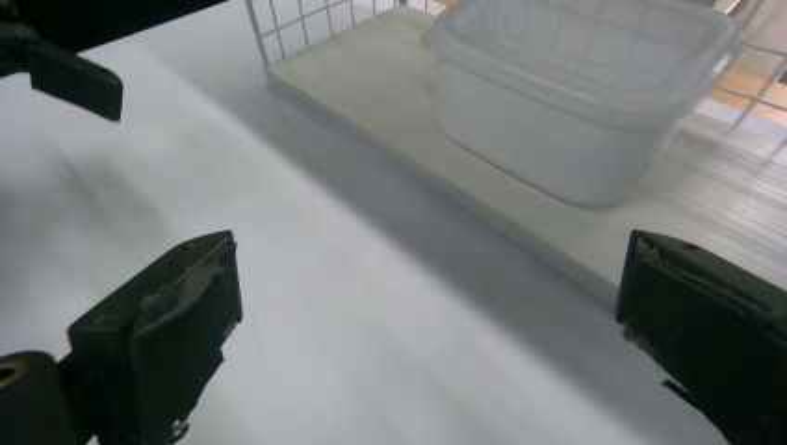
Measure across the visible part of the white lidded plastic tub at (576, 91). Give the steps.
Real size ~ 11.8 cm
Edges: (437, 102), (695, 102)
Size in pixels = 695 - 437 = 258 px
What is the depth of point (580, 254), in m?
0.186
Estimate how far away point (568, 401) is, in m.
0.160
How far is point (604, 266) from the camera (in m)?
0.182
